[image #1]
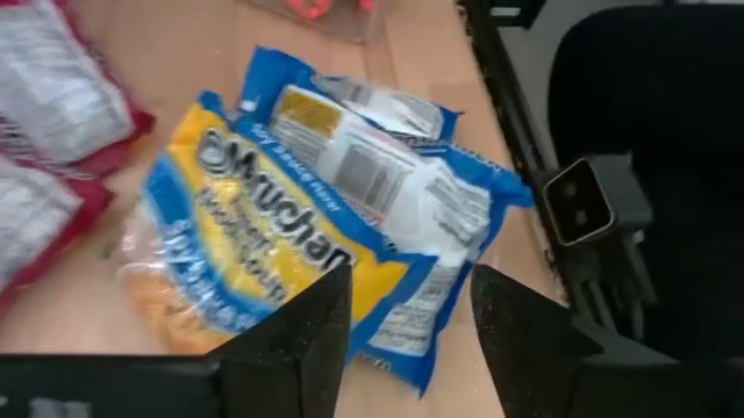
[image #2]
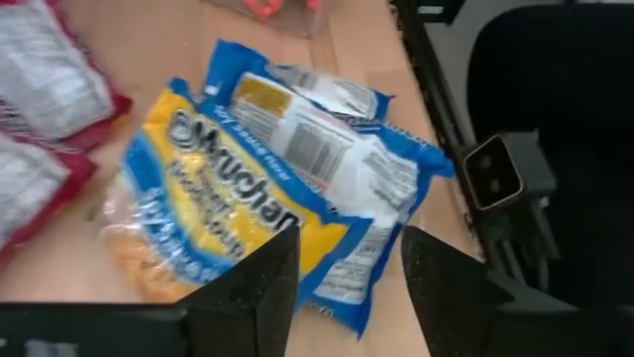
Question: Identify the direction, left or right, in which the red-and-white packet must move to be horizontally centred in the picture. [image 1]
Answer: right

